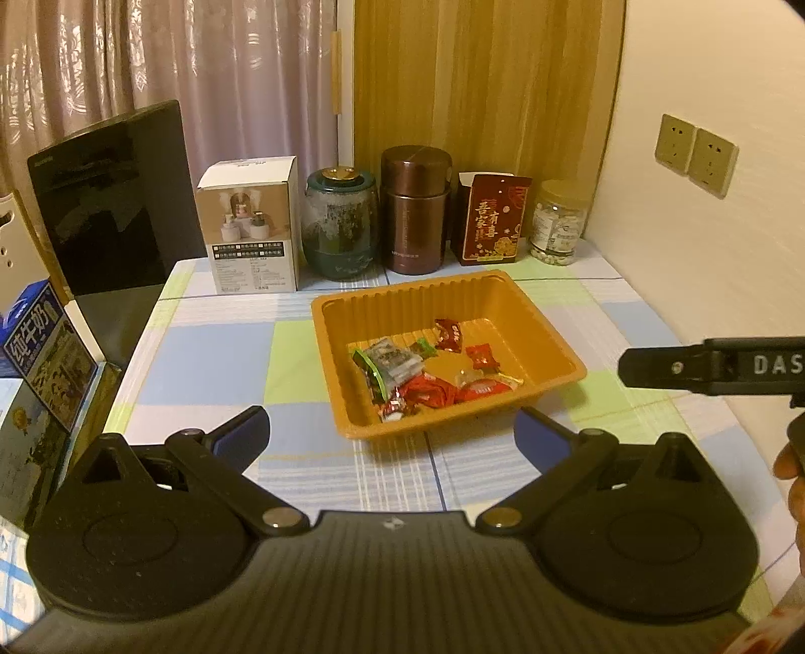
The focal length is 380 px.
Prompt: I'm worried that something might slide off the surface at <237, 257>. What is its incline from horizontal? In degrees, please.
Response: 89

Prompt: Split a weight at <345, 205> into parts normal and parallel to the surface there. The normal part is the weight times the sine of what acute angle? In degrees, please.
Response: 9

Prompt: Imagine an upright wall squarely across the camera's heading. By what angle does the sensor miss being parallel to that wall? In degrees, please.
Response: 42

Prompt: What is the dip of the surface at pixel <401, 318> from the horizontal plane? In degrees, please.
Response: 74

